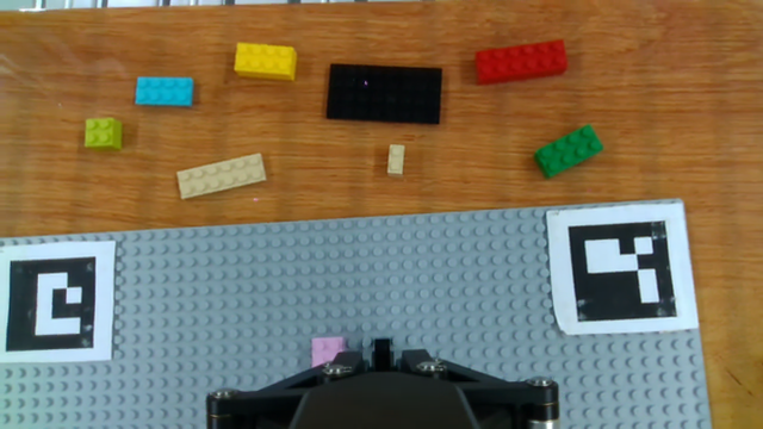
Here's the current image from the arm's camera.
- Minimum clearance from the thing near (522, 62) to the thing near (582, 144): 33 mm
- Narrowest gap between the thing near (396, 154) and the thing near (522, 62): 54 mm
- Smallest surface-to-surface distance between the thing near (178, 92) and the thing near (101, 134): 14 mm
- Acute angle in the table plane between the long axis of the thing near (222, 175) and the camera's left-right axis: 12°
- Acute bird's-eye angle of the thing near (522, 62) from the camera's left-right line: 7°
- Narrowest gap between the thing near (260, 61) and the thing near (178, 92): 27 mm
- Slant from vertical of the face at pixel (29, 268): 88°
